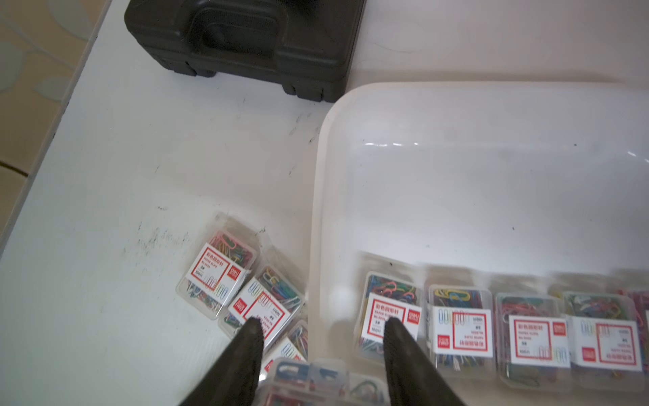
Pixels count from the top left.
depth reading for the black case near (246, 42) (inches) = 9.9
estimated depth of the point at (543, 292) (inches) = 8.5
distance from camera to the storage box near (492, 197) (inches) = 9.2
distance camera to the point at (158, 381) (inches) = 8.8
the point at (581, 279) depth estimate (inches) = 8.5
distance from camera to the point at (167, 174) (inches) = 10.3
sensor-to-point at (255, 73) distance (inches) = 9.4
